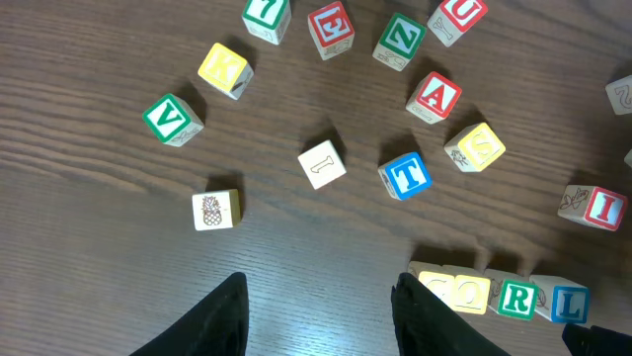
Prompt: In standard image coordinates, where y grows downward, which of the yellow-faced cube @ column 475, row 148 or the red-lettered cube @ column 437, row 92 has the smaller y value?
Response: The red-lettered cube

Prompt: If the gripper pulled the yellow-faced cube @ column 475, row 148 sideways toward itself, which way would the yellow-faced cube @ column 475, row 148 slide, left or right, from the camera's view?
Response: Left

Prompt: If objects were handed over in order from the top of the image to the bottom, which of the yellow-faced cube @ column 475, row 148 or the red-lettered cube @ column 437, row 92 would be handed over last?
Response: The yellow-faced cube

